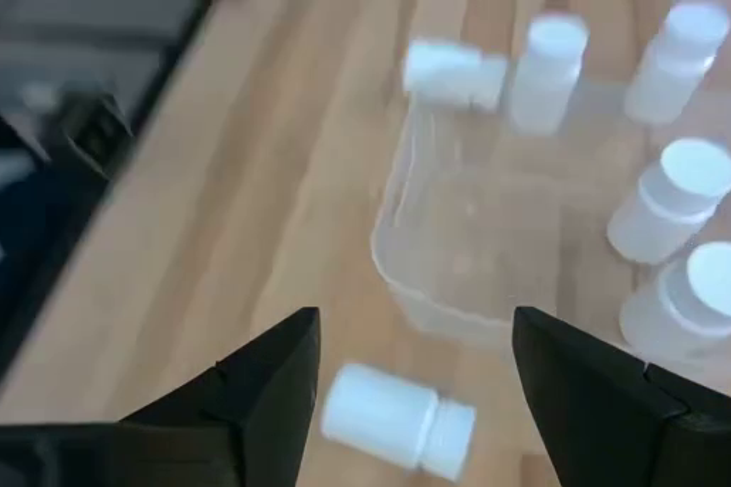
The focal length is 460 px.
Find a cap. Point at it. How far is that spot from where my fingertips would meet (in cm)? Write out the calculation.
Where the fingertips would meet: at (428, 331), depth: about 10.9 cm
Cap: at (444, 455), depth: about 21.0 cm
Ahead = object depth - fingertip depth = 21.0 - 10.9 = 10.1 cm
Right of the fingertips: about 1.7 cm
Down from the fingertips: about 7.3 cm
Distance = sqrt(ahead^2 + right^2 + down^2) = sqrt(10.1^2 + 1.7^2 + 7.3^2) = 12.6 cm
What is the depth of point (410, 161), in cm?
33.2
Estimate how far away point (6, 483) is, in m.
0.04
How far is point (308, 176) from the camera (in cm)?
33.3
